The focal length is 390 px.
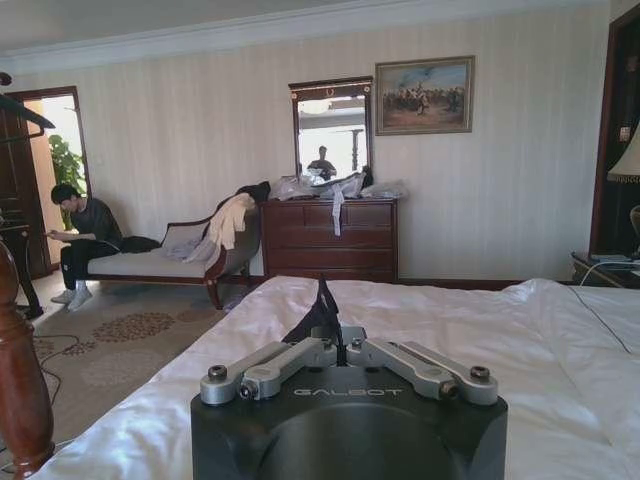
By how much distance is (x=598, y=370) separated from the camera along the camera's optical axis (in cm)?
88.7

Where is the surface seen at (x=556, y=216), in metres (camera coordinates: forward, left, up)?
(3.307, -2.051, 0.225)

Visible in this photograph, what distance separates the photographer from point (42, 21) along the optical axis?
11.167ft

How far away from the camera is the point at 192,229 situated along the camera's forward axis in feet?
13.11

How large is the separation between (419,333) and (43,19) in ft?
13.48

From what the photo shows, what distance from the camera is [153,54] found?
3.88m

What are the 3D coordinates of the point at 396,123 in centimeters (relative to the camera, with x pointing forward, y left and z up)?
(344.7, -71.4, 105.4)

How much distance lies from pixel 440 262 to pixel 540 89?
64.87 inches

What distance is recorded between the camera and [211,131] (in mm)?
3885

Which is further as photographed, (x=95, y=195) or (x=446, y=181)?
(x=95, y=195)

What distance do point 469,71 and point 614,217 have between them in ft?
5.42

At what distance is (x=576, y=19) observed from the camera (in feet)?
9.87

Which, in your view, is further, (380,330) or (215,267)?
(215,267)

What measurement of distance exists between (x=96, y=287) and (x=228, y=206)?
2017 millimetres

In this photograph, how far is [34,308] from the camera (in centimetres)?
334.7

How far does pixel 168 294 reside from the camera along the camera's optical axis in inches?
149.17

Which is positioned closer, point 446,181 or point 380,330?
point 380,330

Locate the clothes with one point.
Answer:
(321, 314)
